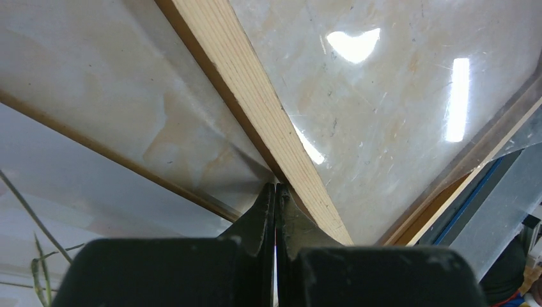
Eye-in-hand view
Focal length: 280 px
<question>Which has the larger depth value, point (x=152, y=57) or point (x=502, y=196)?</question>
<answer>Point (x=502, y=196)</answer>
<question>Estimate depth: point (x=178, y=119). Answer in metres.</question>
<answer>0.105 metres</answer>
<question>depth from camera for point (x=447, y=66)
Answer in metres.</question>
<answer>0.203 metres</answer>
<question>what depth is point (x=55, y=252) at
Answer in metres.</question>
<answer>0.099 metres</answer>
